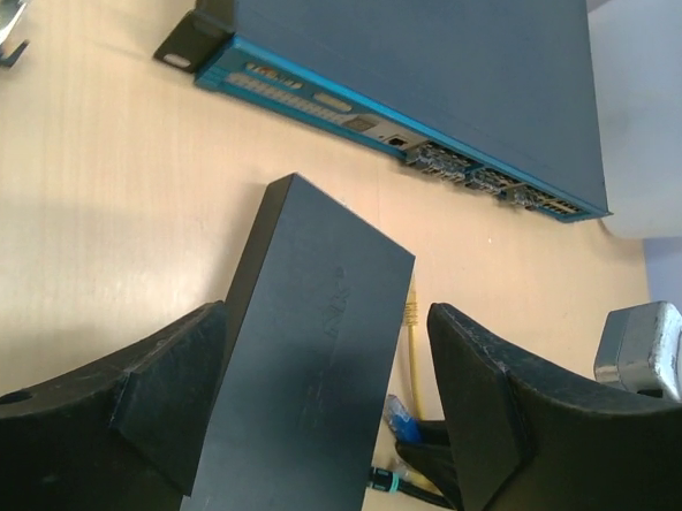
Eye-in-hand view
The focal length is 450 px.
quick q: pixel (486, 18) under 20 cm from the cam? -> no
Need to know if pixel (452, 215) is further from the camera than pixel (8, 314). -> yes
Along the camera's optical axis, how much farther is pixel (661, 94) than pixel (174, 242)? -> I'd say 27.6 cm.
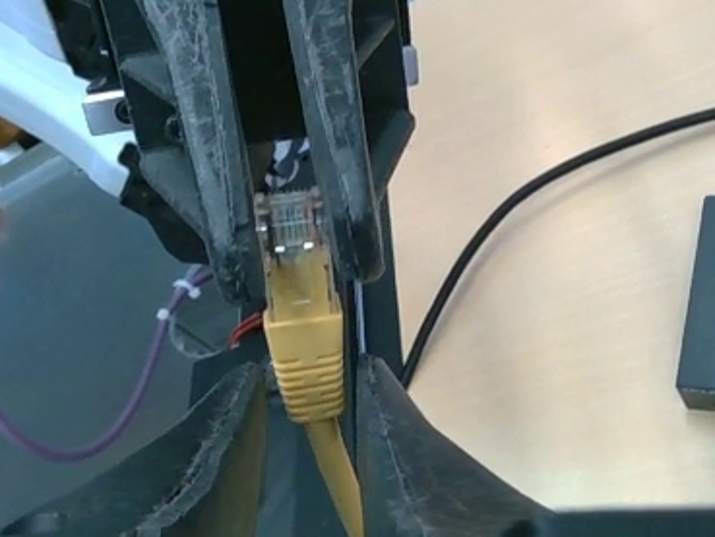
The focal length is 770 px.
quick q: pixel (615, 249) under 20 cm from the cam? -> no
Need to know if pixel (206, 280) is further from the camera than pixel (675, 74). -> yes
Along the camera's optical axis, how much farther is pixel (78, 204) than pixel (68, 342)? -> I'd say 11.7 cm.
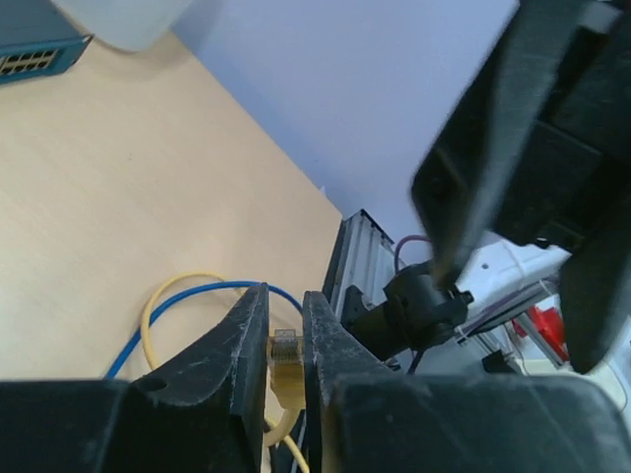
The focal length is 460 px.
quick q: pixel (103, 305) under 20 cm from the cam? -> no
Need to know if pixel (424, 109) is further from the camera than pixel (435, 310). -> yes
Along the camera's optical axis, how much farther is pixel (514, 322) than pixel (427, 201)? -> I'd say 115.3 cm.
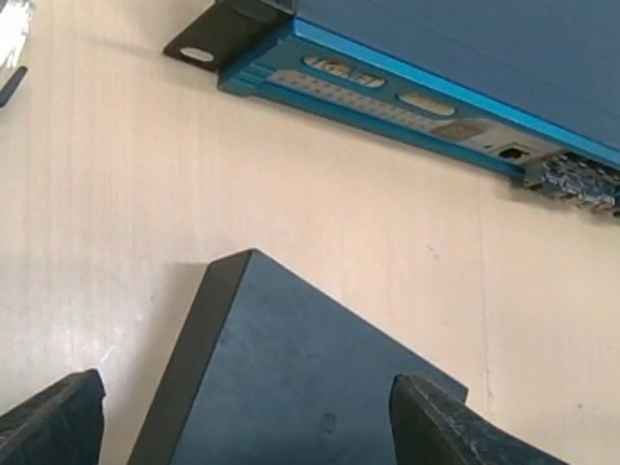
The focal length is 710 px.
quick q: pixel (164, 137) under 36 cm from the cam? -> yes
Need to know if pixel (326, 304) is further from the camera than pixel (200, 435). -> yes
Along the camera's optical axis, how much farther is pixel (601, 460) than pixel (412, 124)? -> I'd say 6.0 cm.
